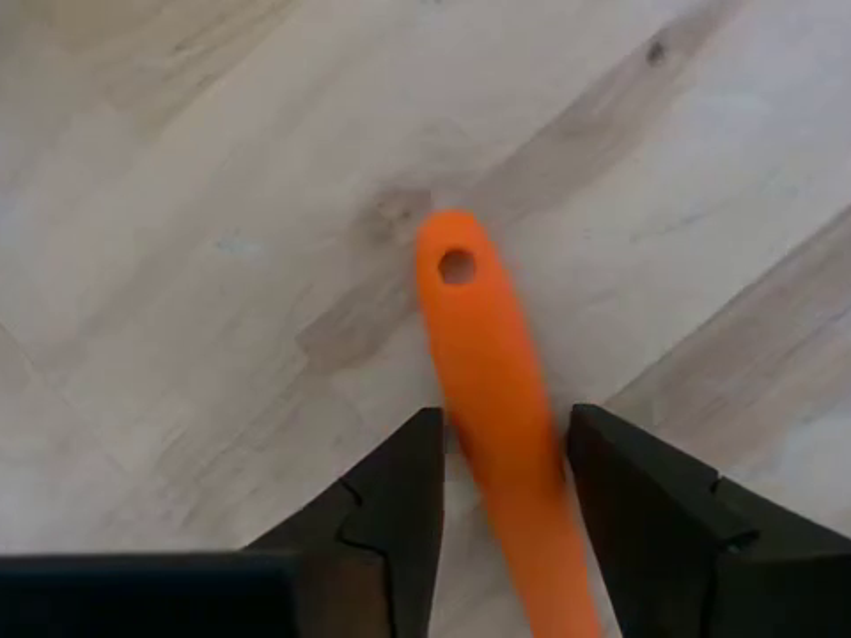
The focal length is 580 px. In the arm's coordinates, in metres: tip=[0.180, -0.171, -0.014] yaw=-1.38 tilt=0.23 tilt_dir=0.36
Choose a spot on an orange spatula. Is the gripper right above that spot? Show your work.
Orange spatula: at (490, 408)
Spot straight below the gripper: (502, 424)
Gap right in the picture ≈ -0.002 m
Gap up in the picture ≈ 0.004 m
Picture right, in the arm's axes = (cos(yaw), sin(yaw)) = (cos(-1.38), sin(-1.38)) = (0.190, -0.982)
Picture up, in the arm's axes = (-sin(yaw), cos(yaw)) = (0.982, 0.190)
Move = gap right × picture right + gap up × picture up = -0.002 × (0.190, -0.982) + 0.004 × (0.982, 0.190) = (0.004, 0.003) m
New position = tip + move = (0.180, -0.171) + (0.004, 0.003) = (0.184, -0.168) m
Length of the move = √(0.004² + 0.003²) = 0.005 m
Lined up (within 0.02 m)? 0.005 < 0.02, so yes
